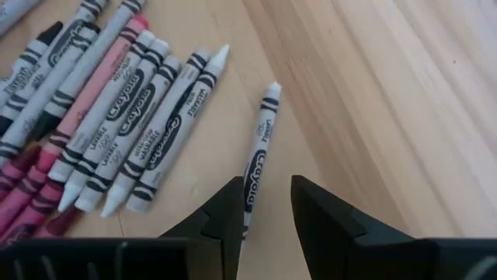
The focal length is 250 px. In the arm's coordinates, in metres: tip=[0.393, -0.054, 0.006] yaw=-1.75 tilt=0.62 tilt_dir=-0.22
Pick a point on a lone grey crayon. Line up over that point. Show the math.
Lone grey crayon: pixel (260, 155)
Spot straight below the gripper: (268, 186)
Error right in the image ≈ -0.003 m
Error up in the image ≈ 0.014 m
Image right, in the arm's axes = (cos(yaw), sin(yaw)) = (cos(-1.75), sin(-1.75)) = (-0.178, -0.984)
Image up, in the arm's axes = (-sin(yaw), cos(yaw)) = (0.984, -0.178)
Move = error right * image right + error up * image up = -0.003 * (-0.178, -0.984) + 0.014 * (0.984, -0.178) = (0.014, 0.000) m
Goal = tip + move = (0.393, -0.054) + (0.014, 0.000) = (0.407, -0.054) m
Distance to move = sqrt(0.014^2 + 0.000^2) = 0.014 m
Lined up to begin with (within 0.02 m)? 0.014 < 0.02, so yes
